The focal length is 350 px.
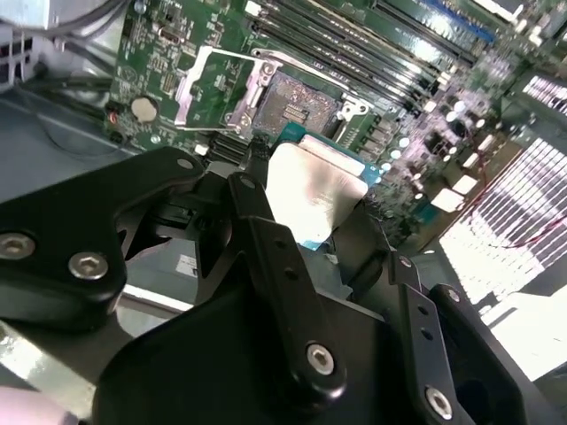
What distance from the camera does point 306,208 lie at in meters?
0.15

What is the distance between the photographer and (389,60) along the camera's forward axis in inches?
10.35

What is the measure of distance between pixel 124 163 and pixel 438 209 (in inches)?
11.85

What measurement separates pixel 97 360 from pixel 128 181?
0.04 meters

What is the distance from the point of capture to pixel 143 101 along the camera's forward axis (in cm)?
28.1

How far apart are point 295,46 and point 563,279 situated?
22.7 centimetres

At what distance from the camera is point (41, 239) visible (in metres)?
0.06

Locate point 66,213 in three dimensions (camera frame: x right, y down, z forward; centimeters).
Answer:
(-4.2, 0.1, 6.8)

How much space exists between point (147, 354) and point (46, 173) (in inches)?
9.62

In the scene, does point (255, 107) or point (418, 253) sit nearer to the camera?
point (255, 107)

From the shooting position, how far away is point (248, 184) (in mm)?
108

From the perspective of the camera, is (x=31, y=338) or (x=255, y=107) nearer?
(x=31, y=338)

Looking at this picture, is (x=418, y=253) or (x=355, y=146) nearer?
(x=355, y=146)

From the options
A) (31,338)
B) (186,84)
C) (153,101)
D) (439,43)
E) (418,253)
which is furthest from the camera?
(418,253)

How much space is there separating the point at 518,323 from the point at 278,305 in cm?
22.8

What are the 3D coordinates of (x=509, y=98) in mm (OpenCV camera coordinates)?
(180, -89, 275)

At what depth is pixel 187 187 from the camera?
10.0 cm

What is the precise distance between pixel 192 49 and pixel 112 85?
0.07m

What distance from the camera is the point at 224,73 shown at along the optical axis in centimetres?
27.3

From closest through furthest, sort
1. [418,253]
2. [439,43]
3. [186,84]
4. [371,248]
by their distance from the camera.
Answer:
[371,248]
[186,84]
[439,43]
[418,253]

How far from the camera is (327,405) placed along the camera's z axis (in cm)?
5.8

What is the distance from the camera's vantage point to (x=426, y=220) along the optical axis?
338mm

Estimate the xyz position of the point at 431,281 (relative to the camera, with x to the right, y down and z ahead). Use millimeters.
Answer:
(123, 58, 288)
